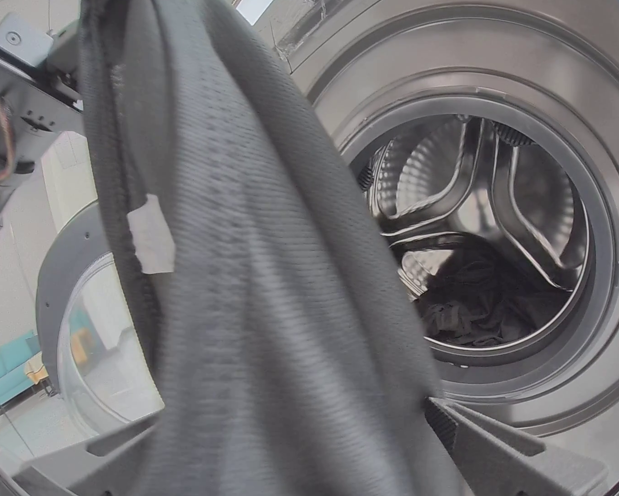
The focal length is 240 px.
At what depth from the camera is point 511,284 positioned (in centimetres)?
35.5

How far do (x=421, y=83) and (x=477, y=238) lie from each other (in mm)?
350

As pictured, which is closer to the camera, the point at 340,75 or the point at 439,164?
the point at 340,75

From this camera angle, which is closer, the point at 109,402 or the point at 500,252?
the point at 109,402

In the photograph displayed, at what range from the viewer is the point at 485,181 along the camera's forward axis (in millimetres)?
360

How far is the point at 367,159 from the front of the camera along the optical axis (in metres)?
0.252

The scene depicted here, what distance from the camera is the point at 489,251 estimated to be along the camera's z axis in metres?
0.391

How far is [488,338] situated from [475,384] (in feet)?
0.346

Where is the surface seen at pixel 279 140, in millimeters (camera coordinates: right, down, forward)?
(-10, -35, 74)

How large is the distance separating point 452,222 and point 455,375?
0.303 m

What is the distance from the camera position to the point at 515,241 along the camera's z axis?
0.350 m

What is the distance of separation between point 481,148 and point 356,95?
296 mm

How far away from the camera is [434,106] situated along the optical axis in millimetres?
165

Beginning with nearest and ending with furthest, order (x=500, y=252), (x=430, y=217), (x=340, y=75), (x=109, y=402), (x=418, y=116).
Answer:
(x=418, y=116)
(x=340, y=75)
(x=109, y=402)
(x=500, y=252)
(x=430, y=217)

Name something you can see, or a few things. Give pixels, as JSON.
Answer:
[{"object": "hanging cloth", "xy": [263, 296]}]

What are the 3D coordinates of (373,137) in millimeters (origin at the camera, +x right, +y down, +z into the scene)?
(59, -105, 212)

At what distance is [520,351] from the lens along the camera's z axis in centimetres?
20.1

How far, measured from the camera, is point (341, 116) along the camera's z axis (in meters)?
0.230
